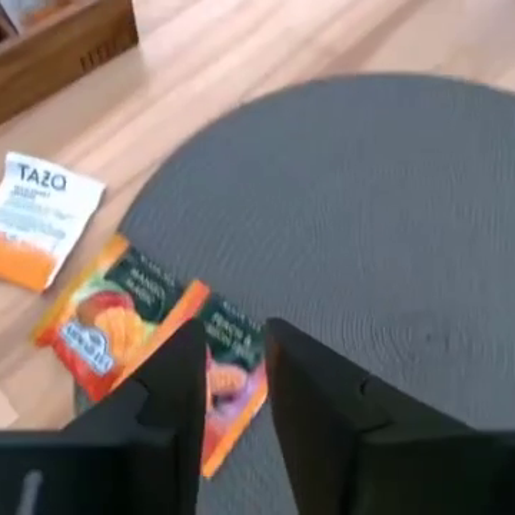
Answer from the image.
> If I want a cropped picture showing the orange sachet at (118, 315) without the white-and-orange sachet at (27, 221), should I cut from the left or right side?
left
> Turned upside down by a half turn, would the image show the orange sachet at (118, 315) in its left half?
no
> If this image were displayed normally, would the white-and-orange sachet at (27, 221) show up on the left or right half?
left
